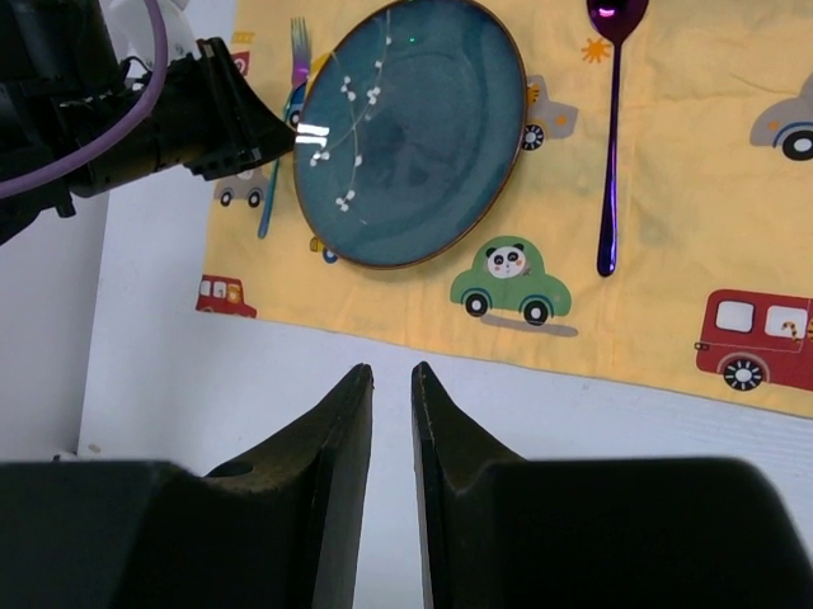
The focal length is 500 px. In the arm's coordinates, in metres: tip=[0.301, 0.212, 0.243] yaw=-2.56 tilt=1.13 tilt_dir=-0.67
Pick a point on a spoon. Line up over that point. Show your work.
Spoon: pixel (616, 18)
Spot straight below the gripper: (585, 377)
Error right in the image: about 0.042 m
Error up in the image: about 0.230 m
Image right, in the arm's axes = (cos(yaw), sin(yaw)) = (cos(-2.56), sin(-2.56)) = (-0.836, -0.549)
Image up, in the arm's axes = (-sin(yaw), cos(yaw)) = (0.549, -0.836)
Move = error right * image right + error up * image up = 0.042 * (-0.836, -0.549) + 0.230 * (0.549, -0.836) = (0.091, -0.215) m
Target = tip + move = (0.301, 0.212) + (0.091, -0.215) = (0.392, -0.003) m
Distance to move = sqrt(0.091^2 + (-0.215)^2) = 0.233 m
Lined up before moving (within 0.02 m)? 0.233 >= 0.02, so no
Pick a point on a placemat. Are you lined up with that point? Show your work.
Placemat: pixel (704, 310)
Spot straight below the gripper: (585, 377)
Error right in the image: about 0.071 m
Error up in the image: about 0.037 m
Image right, in the arm's axes = (cos(yaw), sin(yaw)) = (cos(-2.56), sin(-2.56)) = (-0.836, -0.549)
Image up, in the arm's axes = (-sin(yaw), cos(yaw)) = (0.549, -0.836)
Move = error right * image right + error up * image up = 0.071 * (-0.836, -0.549) + 0.037 * (0.549, -0.836) = (-0.039, -0.070) m
Target = tip + move = (0.301, 0.212) + (-0.039, -0.070) = (0.262, 0.142) m
Distance to move = sqrt((-0.039)^2 + (-0.070)^2) = 0.080 m
Lined up (within 0.02 m)? 0.080 >= 0.02, so no
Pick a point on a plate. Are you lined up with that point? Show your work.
Plate: pixel (410, 130)
Spot straight below the gripper: (585, 377)
Error right in the image: about -0.116 m
Error up in the image: about 0.200 m
Image right, in the arm's axes = (cos(yaw), sin(yaw)) = (cos(-2.56), sin(-2.56)) = (-0.836, -0.549)
Image up, in the arm's axes = (-sin(yaw), cos(yaw)) = (0.549, -0.836)
Move = error right * image right + error up * image up = -0.116 * (-0.836, -0.549) + 0.200 * (0.549, -0.836) = (0.207, -0.104) m
Target = tip + move = (0.301, 0.212) + (0.207, -0.104) = (0.508, 0.108) m
Distance to move = sqrt(0.207^2 + (-0.104)^2) = 0.232 m
Lined up (within 0.02 m)? 0.232 >= 0.02, so no
